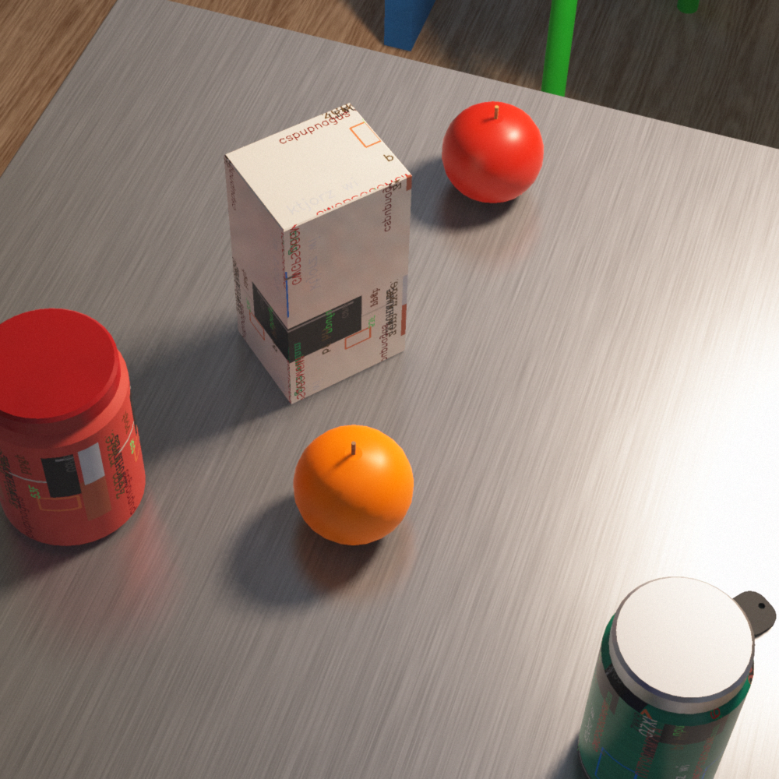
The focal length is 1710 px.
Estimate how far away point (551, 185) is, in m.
1.18
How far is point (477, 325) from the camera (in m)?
1.10
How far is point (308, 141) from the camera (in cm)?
97.6
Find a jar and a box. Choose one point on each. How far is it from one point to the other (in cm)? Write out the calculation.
Jar: at (66, 429), depth ≈ 91.0 cm
Box: at (319, 250), depth ≈ 96.5 cm
Gap across the image ≈ 16.5 cm
Depth gap = 96.5 − 91.0 = 5.5 cm
Straight-line distance = √(gap across the image² + depth gap²) = √(16.5² + 5.5²) = 17.4 cm
